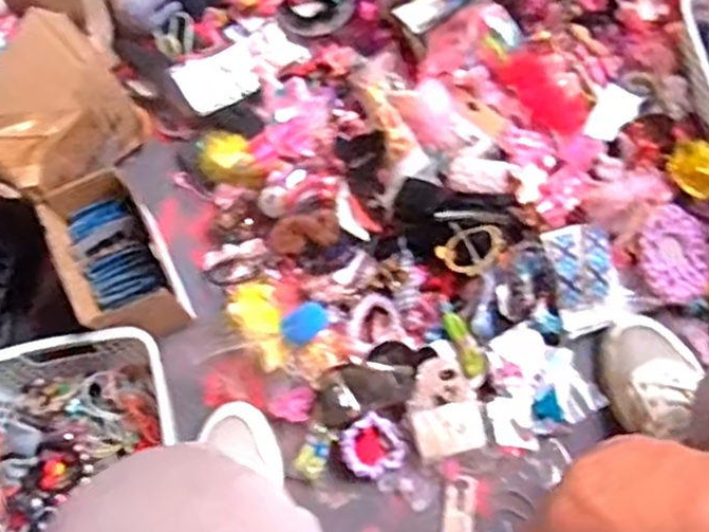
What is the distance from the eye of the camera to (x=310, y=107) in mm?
881

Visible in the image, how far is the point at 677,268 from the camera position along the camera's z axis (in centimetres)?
77.3

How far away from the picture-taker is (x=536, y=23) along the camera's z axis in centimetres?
87.7

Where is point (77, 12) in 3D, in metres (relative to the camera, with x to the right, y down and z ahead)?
(-0.250, -0.229, 0.688)

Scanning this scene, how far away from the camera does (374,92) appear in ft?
2.66

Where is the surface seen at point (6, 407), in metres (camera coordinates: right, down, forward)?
(-0.351, 0.143, 0.769)

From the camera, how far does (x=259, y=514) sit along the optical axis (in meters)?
0.34

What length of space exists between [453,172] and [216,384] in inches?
12.94

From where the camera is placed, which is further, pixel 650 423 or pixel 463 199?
pixel 463 199

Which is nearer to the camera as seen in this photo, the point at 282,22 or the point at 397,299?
the point at 397,299

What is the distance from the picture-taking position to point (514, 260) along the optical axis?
0.77 m

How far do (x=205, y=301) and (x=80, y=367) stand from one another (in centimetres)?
14.3

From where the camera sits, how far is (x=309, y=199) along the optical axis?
79.6 cm

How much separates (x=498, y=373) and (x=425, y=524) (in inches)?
6.49

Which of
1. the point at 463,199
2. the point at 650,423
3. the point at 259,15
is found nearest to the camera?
the point at 650,423

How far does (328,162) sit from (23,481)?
44.0 cm

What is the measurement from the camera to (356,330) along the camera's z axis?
78.3 centimetres

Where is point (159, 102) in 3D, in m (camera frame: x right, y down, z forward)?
(-0.232, -0.195, 0.904)

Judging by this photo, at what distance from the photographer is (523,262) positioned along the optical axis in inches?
30.16

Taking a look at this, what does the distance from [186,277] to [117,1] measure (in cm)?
33.0

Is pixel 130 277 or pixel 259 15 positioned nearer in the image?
pixel 130 277

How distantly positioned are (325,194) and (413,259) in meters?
0.12

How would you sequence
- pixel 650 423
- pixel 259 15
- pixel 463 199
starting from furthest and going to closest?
pixel 259 15, pixel 463 199, pixel 650 423
